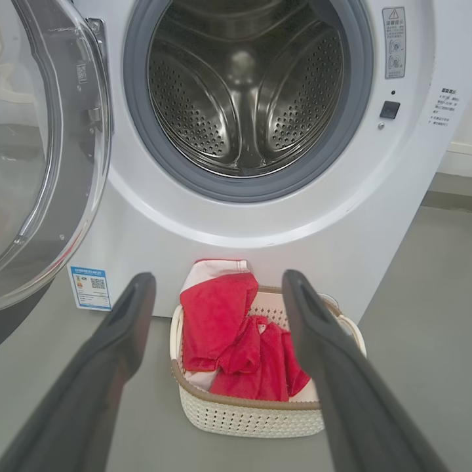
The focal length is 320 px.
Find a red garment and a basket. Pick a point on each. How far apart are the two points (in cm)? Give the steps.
Red garment: pixel (216, 302), depth: about 54.5 cm
Basket: pixel (225, 415), depth: about 42.8 cm
Gap in the image plane: about 12.6 cm
Depth gap = 54.5 - 42.8 = 11.7 cm
Straight-line distance = sqrt(gap in the image plane^2 + depth gap^2) = sqrt(12.6^2 + 11.7^2) = 17.2 cm
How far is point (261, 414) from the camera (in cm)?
41.4
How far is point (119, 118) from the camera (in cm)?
45.7
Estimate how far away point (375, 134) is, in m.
0.45
